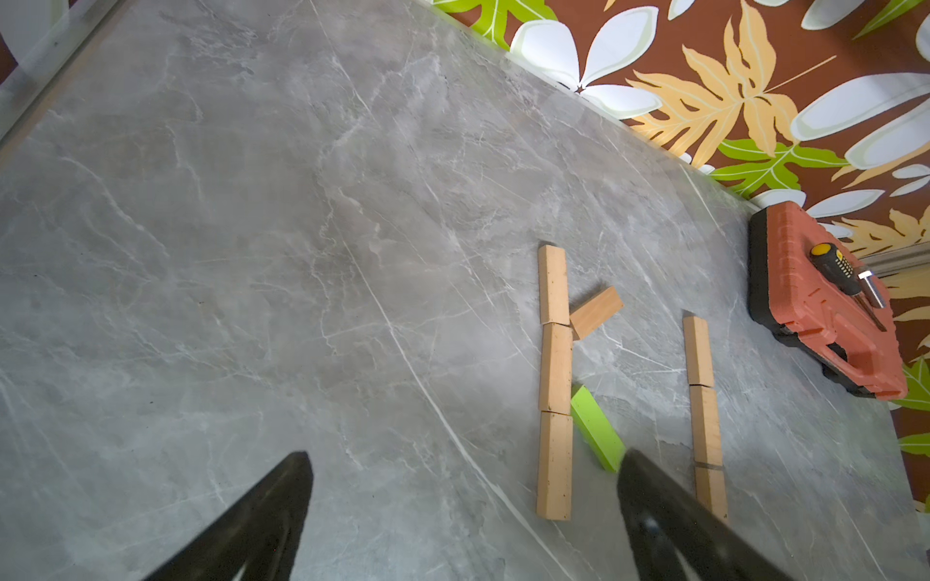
> Operator check: the lime-green block at (596, 427) left or right of TCP?
A) left
B) right
B)
> How far is it, along the gripper's heading, from the fingertips to the lime-green block at (596, 427)?
A) 15.2 cm
B) 10.3 cm
A)
